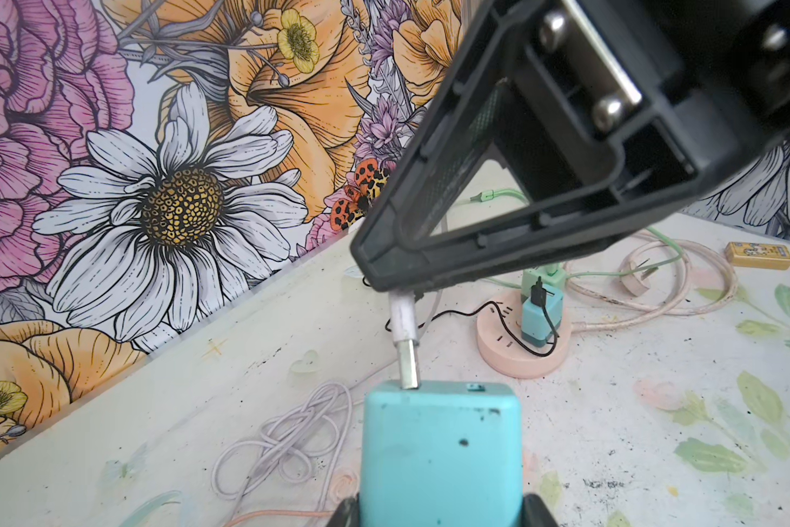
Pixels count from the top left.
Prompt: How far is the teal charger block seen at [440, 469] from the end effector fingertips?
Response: The fingertips are 17 millimeters from the teal charger block seen at [440, 469].

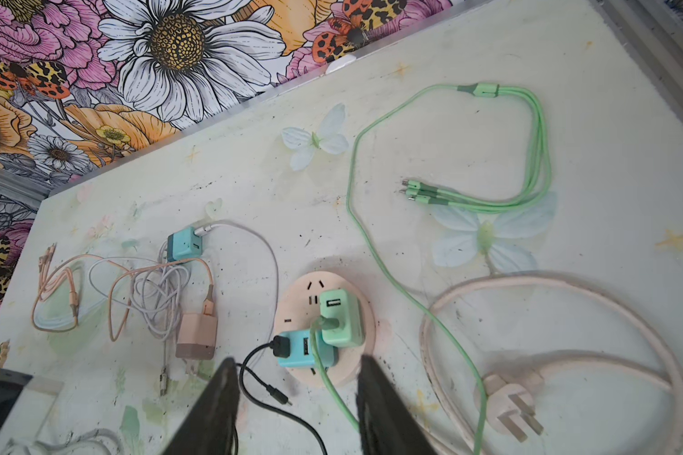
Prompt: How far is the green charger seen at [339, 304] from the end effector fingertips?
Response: The fingertips are 166 millimeters from the green charger seen at [339, 304].

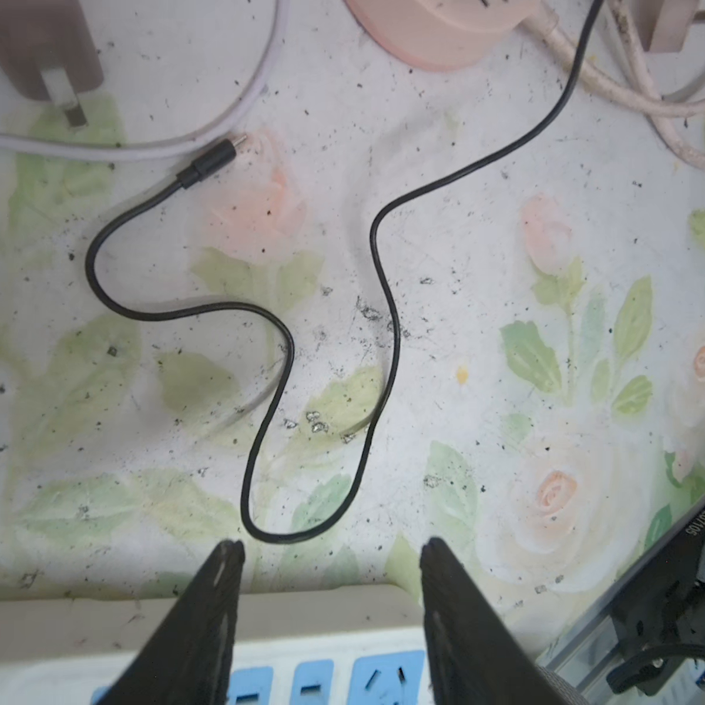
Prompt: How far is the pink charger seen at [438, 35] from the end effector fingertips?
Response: The fingertips are 185 millimeters from the pink charger seen at [438, 35].

